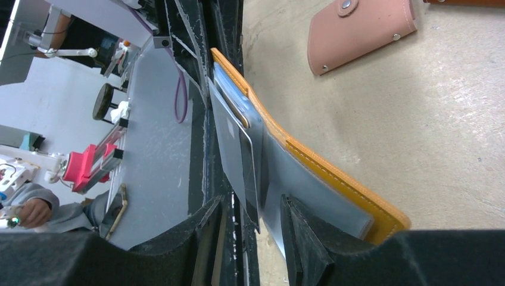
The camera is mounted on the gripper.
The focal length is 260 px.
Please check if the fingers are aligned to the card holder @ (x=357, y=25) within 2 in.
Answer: nope
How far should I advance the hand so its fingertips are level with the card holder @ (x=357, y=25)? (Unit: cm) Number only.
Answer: 17.8
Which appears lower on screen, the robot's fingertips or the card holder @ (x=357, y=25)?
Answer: the robot's fingertips
